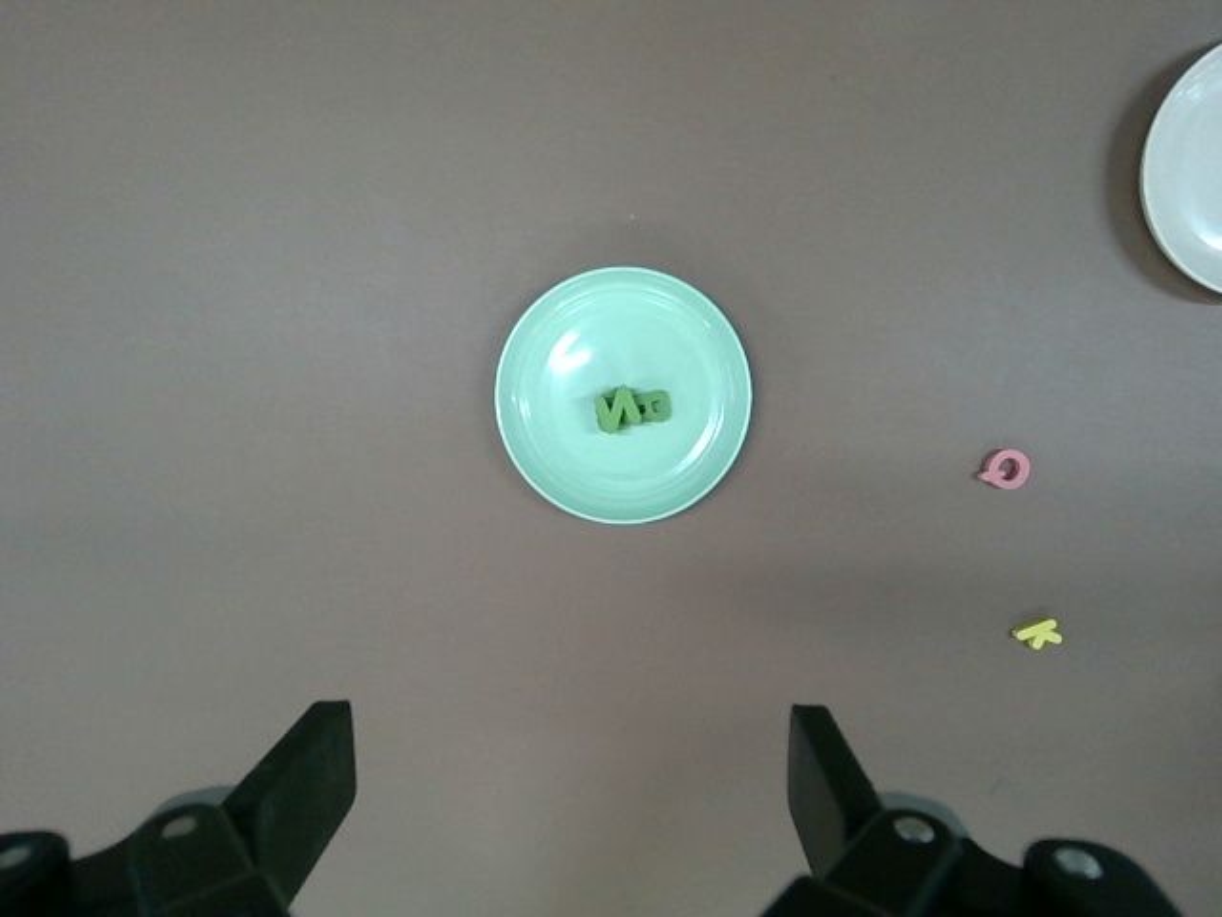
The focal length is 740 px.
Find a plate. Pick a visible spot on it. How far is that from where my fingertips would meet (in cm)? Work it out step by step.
Where the fingertips would meet: pixel (570, 746), depth ≈ 16.4 cm
Plate: pixel (617, 329), depth ≈ 59.4 cm
Forward = object depth - fingertip depth = 59.4 - 16.4 = 43.0 cm
Right of the fingertips ≈ 1.1 cm
Down from the fingertips ≈ -17.2 cm
Distance = √(forward² + right² + down²) = √(43.0² + 1.1² + (-17.2)²) = 46.3 cm
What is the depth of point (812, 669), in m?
0.624
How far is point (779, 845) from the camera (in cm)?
64.2
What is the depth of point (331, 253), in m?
0.597
